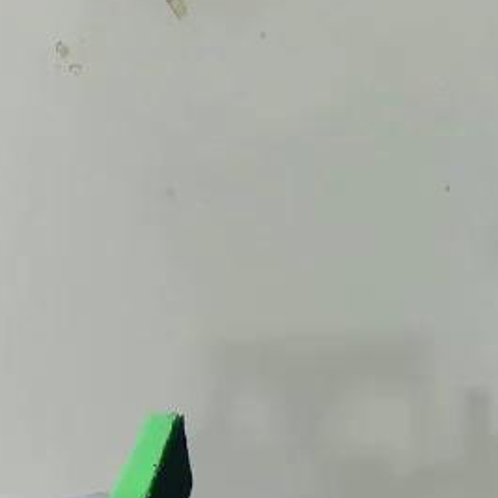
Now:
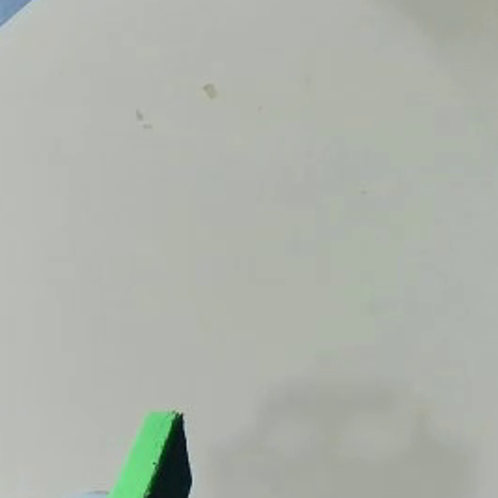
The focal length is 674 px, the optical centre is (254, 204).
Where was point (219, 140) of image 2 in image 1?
[189, 83]
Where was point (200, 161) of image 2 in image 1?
[156, 117]
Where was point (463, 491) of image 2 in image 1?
out of view
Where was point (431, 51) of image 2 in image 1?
out of view
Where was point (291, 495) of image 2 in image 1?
out of view
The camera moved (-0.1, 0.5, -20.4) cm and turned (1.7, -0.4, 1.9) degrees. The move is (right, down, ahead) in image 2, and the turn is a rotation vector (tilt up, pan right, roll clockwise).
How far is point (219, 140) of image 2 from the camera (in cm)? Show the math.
Match in image 1: (189, 83)
Lens distortion: small
Without the rotation = (189, 83) rotated by (-1.7, 0.4, -1.9) degrees = (190, 106)
Shift in y = 106 - 140 = -34 px
Pixels from centre = 106 - 204 = -98 px
Depth = (focal length * move down - pixels from centre * move ahead) / shift = (674 * 0.5 - (-98) * (-20.4)) / (-34) = (337 - 1999.2) / (-34) = -1662.2 / (-34) = 48.9 cm
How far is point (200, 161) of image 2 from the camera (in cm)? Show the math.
Match in image 1: (156, 117)
Lens distortion: small
Without the rotation = (156, 117) rotated by (-1.7, 0.4, -1.9) degrees = (159, 141)
Shift in x = 159 - 200 = -41 px
Pixels from centre = 159 - 254 = -95 px
Depth = (focal length * move right - pixels from centre * move ahead) / shift = (674 * (-0.1) - (-95) * (-20.4)) / (-41) = (-67.4 - 1938) / (-41) = -2005.4 / (-41) = 48.9 cm
